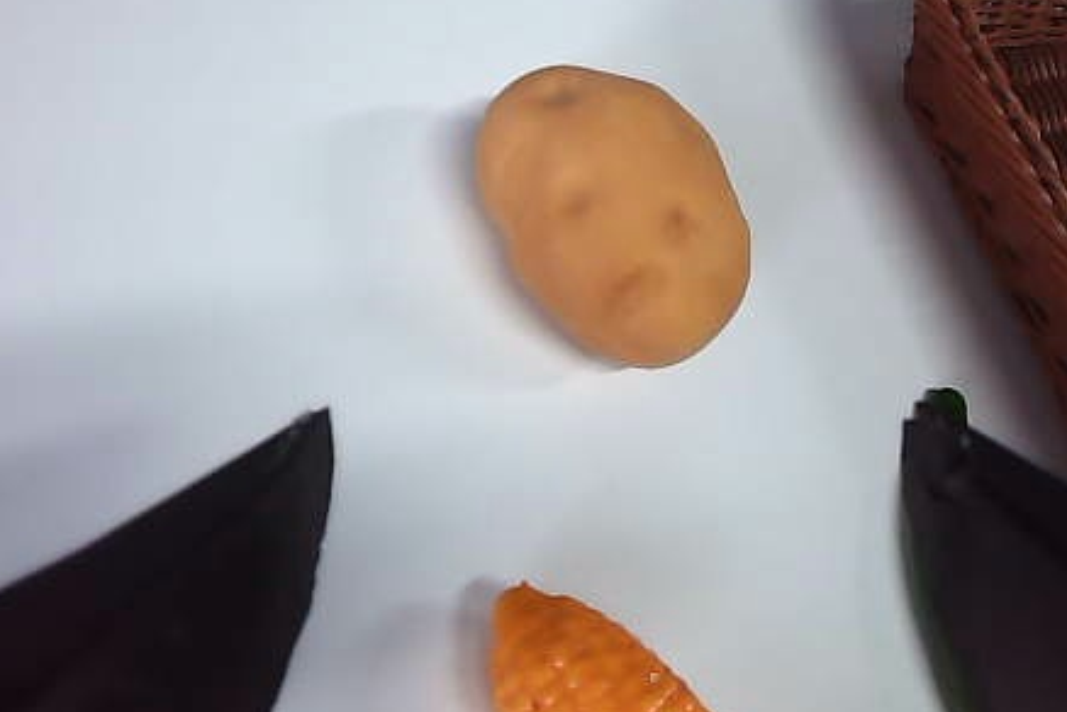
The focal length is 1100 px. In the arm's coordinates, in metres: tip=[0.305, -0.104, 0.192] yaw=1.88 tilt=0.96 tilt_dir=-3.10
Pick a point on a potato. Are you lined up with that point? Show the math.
Potato: at (615, 218)
Spot straight below the gripper: (370, 687)
Gap right in the image: about 0.040 m
Gap up in the image: about 0.107 m
Image right, in the arm's axes = (cos(yaw), sin(yaw)) = (cos(1.88), sin(1.88)) = (-0.304, 0.953)
Image up, in the arm's axes = (-sin(yaw), cos(yaw)) = (-0.953, -0.304)
Move = gap right * image right + gap up * image up = 0.040 * (-0.304, 0.953) + 0.107 * (-0.953, -0.304) = (-0.114, 0.006) m
Target = tip + move = (0.305, -0.104) + (-0.114, 0.006) = (0.191, -0.098) m
Distance to move = sqrt((-0.114)^2 + 0.006^2) = 0.114 m
Lined up (within 0.02 m)? 0.114 >= 0.02, so no
